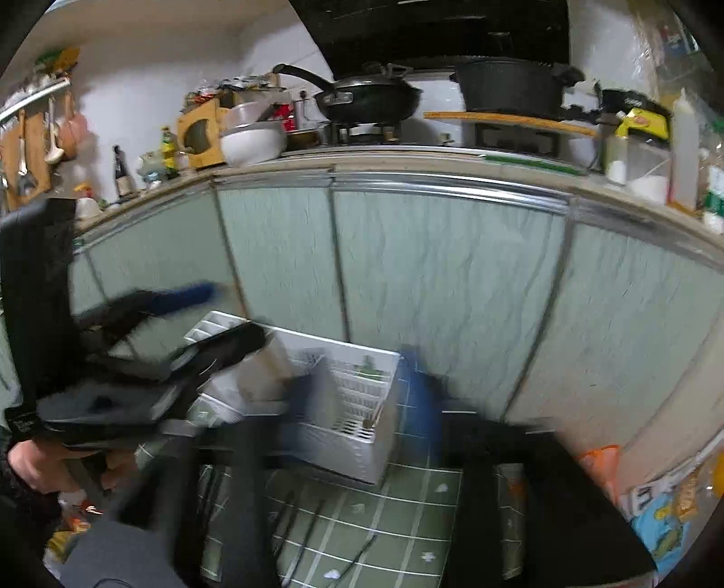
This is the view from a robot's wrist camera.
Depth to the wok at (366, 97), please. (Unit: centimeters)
59 cm.
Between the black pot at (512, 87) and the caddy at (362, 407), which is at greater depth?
The black pot.
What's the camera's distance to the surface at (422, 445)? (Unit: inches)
13 in.
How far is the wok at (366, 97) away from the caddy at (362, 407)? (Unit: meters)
0.69 m.
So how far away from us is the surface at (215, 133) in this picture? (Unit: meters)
0.85 m.
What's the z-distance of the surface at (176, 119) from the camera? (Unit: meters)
0.93 m.
